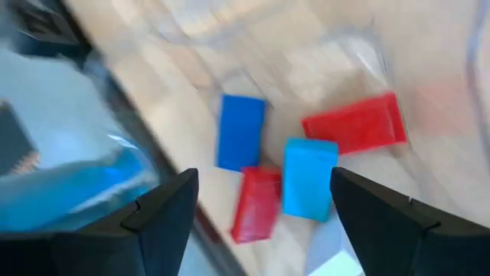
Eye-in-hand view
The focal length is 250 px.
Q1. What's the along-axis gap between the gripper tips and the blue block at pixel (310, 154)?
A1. roughly 56 millimetres

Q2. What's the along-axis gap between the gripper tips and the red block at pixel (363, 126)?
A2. roughly 62 millimetres

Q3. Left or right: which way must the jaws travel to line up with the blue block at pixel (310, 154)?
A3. right

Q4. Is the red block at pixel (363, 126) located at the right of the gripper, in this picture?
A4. yes

